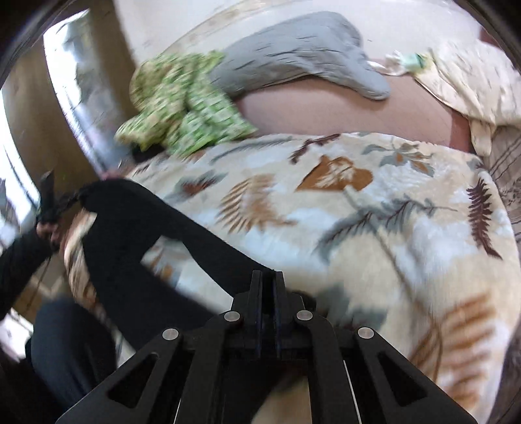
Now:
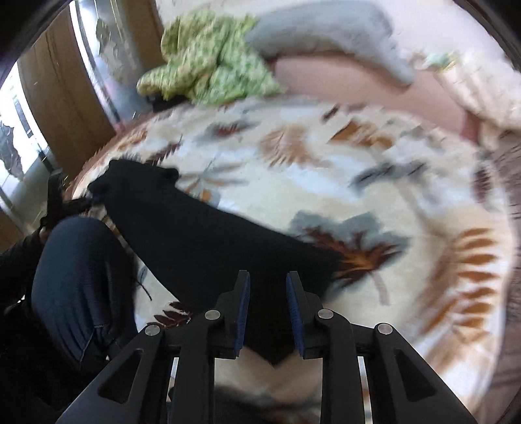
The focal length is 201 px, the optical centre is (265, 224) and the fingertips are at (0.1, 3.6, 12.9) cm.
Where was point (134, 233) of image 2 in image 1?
[111, 303]
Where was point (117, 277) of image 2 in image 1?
[98, 351]
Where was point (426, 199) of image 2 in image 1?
[409, 255]
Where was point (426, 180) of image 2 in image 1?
[410, 227]
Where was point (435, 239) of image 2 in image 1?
[416, 314]
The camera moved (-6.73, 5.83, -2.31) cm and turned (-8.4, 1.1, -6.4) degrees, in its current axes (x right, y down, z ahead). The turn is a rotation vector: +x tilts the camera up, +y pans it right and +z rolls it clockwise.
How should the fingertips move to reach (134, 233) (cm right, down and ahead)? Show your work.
In image 1: (111, 303)
Lens distortion: too large to triangulate
Estimated depth ≈ 25.8 cm
Right of the camera ≈ -19.9 cm
Down from the camera ≈ 1.3 cm
Offset = (right, down, depth) - fingertips = (-19.9, 1.3, 25.8) - (0.1, 3.6, 12.9) = (-20.0, -2.3, 12.9) cm
Between the fingers? no
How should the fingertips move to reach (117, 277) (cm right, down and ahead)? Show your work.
In image 1: (98, 351)
Lens distortion: too large to triangulate
Estimated depth ≈ 19.4 cm
Right of the camera ≈ -18.6 cm
Down from the camera ≈ 6.7 cm
Offset = (right, down, depth) - fingertips = (-18.6, 6.7, 19.4) - (0.1, 3.6, 12.9) = (-18.7, 3.1, 6.5) cm
Between the fingers? no
